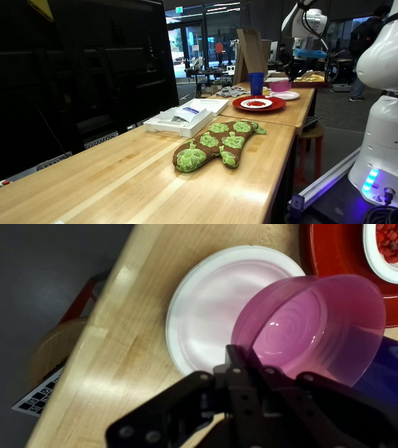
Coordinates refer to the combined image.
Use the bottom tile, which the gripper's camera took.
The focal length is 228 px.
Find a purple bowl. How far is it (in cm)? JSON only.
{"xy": [289, 329], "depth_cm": 20.4}
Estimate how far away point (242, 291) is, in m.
0.225
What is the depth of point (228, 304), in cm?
22.7
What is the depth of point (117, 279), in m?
0.204
